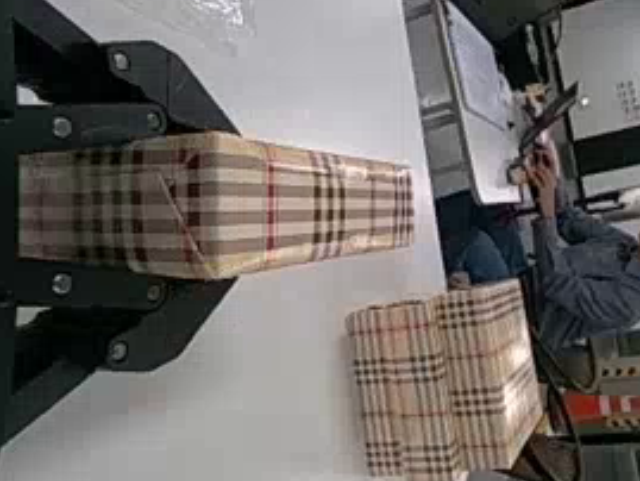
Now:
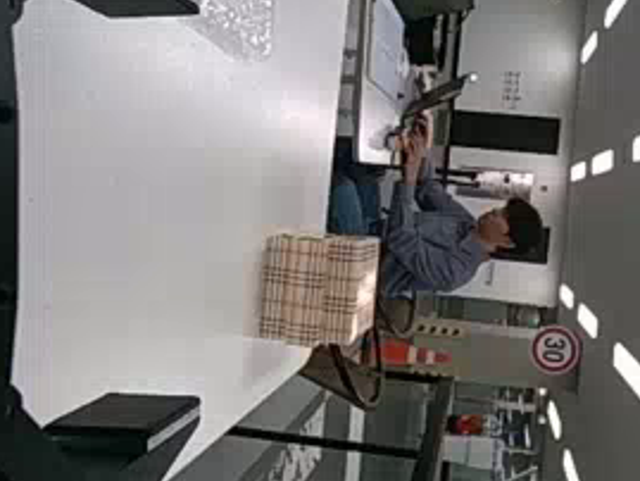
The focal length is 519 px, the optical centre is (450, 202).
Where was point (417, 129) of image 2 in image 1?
[540, 159]
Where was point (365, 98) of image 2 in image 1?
[471, 134]
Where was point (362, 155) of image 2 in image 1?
[485, 196]
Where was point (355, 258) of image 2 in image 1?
[482, 317]
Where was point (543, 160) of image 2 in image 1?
out of view
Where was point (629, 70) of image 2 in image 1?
out of view
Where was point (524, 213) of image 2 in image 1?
out of view
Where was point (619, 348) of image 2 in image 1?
out of view
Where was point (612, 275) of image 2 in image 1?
out of view
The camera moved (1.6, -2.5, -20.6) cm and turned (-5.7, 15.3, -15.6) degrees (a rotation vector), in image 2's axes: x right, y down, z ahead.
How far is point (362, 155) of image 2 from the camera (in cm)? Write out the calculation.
Match in image 1: (485, 196)
Lens distortion: small
Corrected for the turn = (485, 196) rotated by (5.7, -15.3, 15.6) degrees = (354, 135)
Shift in y = 135 - 155 = -20 px
Pixels from centre = 135 - 202 = -67 px
Depth = (focal length × move down - pixels from centre × move ahead) / shift = (519 × (-2.5) - (-67) × (-20.6)) / (-20) = (-1297.5 - 1380.2) / (-20) = -2677.7 / (-20) = 133.9 cm
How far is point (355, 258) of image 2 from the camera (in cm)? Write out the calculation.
Match in image 1: (482, 317)
Lens distortion: small
Corrected for the turn = (482, 317) rotated by (5.7, -15.3, 15.6) degrees = (318, 252)
Shift in x = 318 - 355 = -37 px
Pixels from centre = 318 - 450 = -132 px
Depth = (focal length × move right - pixels from centre × move ahead) / shift = (519 × 1.6 - (-132) × (-20.6)) / (-37) = (830.4 - 2719.2) / (-37) = -1888.8 / (-37) = 51.0 cm
